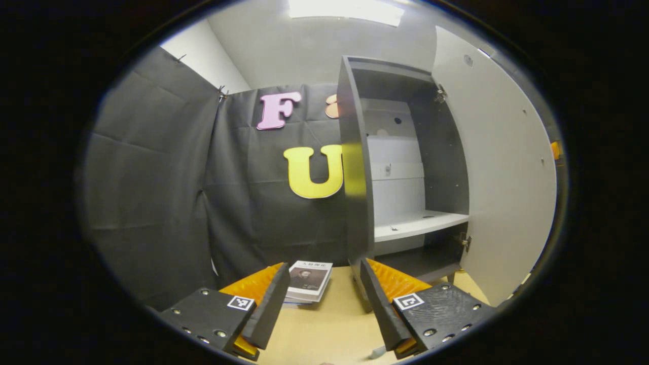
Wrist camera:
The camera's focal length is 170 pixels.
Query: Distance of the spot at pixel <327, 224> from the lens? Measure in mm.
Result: 813 mm.
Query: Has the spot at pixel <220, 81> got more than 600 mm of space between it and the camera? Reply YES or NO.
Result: YES
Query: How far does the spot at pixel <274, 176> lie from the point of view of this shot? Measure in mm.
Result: Close to 840 mm.
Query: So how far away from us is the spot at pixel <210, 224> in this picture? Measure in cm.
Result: 73.4 cm from the camera.
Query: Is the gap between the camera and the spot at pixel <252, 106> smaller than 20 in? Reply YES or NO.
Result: NO
